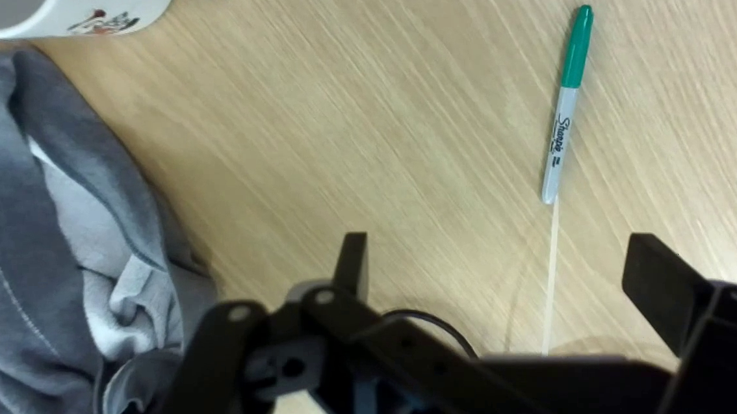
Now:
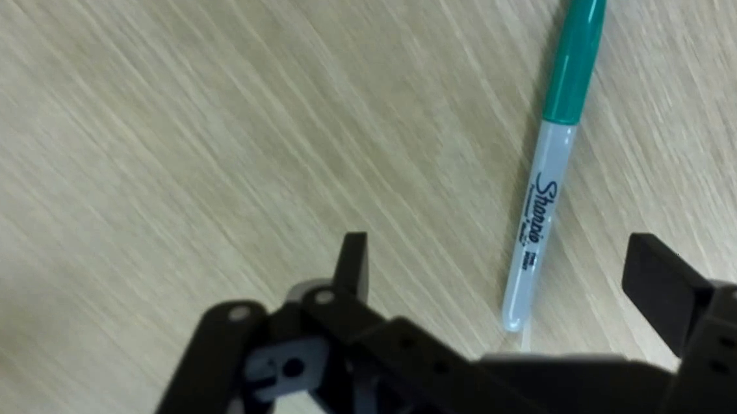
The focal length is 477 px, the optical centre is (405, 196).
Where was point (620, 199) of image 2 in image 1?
[606, 128]
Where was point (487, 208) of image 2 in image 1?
[532, 135]
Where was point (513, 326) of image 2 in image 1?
[548, 202]
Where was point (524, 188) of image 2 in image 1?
[552, 123]
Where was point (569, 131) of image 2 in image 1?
[575, 91]
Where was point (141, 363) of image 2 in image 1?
[346, 224]
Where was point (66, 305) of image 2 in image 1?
[313, 191]
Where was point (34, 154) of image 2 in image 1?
[307, 112]
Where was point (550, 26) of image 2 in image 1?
[563, 37]
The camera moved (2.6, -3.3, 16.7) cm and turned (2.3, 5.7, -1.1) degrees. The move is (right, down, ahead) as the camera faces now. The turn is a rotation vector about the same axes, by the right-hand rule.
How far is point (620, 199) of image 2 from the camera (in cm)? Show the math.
In image 1: (606, 128)
Lens distortion: small
Corrected for the turn = (606, 128) rotated by (-2.3, -5.7, 1.1) degrees = (552, 153)
Disparity in x = 552 - 620 = -68 px
Pixels from centre = 552 - 405 = 147 px
Depth = (focal length · move right - pixels from centre · move ahead) / disparity = (477 · 2.6 - 147 · 16.7) / (-68) = (1240.2 - 2454.9) / (-68) = -1214.7 / (-68) = 17.9 cm
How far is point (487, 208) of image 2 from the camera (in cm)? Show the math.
In image 1: (532, 135)
Lens distortion: small
Corrected for the turn = (532, 135) rotated by (-2.3, -5.7, 1.1) degrees = (483, 157)
Disparity in y = 157 - 208 = -51 px
Pixels from centre = 157 - 196 = -39 px
Depth = (focal length · move down - pixels from centre · move ahead) / disparity = (477 · (-3.3) - (-39) · 16.7) / (-51) = (-1574.1 - (-651.3)) / (-51) = -922.8 / (-51) = 18.1 cm
